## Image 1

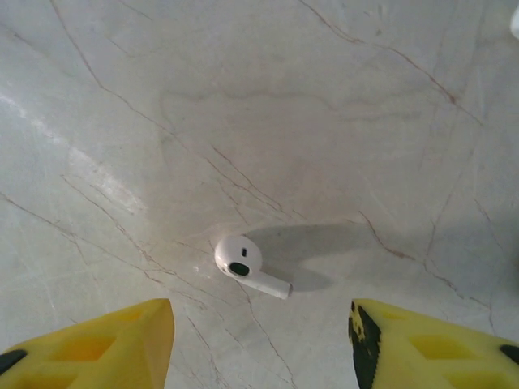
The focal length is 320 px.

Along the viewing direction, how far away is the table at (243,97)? 9.5 cm.
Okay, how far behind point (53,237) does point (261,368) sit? 2.1 cm.
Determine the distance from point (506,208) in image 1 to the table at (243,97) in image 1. 9.7 cm.
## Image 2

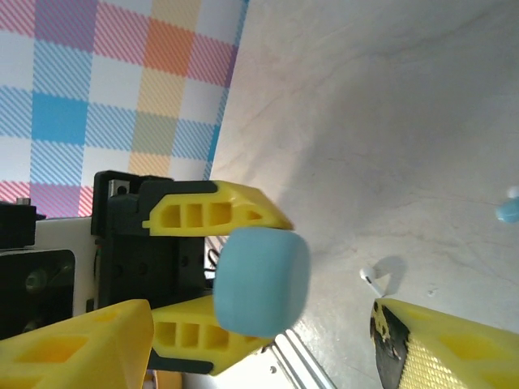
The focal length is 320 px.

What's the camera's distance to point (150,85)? 63.6 cm.
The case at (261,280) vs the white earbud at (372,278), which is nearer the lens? The case.
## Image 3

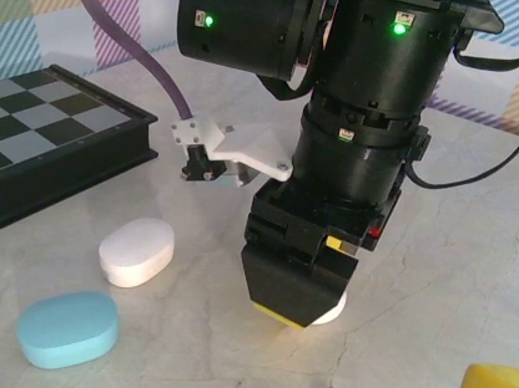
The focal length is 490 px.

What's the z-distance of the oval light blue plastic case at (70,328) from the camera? 27.1 cm.
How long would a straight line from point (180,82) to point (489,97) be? 40.7 cm.
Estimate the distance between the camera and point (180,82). 63.9 cm.
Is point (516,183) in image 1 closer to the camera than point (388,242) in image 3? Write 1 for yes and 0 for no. 1
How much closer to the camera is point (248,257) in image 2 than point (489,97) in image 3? 55.7 cm.
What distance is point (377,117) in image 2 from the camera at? 33.1 cm.
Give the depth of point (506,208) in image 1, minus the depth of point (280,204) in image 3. -15.2 cm.
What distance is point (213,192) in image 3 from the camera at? 44.3 cm.
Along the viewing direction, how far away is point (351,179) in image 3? 25.6 cm.
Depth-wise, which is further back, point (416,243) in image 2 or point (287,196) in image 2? Point (287,196) in image 2.
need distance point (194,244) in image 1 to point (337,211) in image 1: 5.0 cm.
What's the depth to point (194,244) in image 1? 10.9 cm.
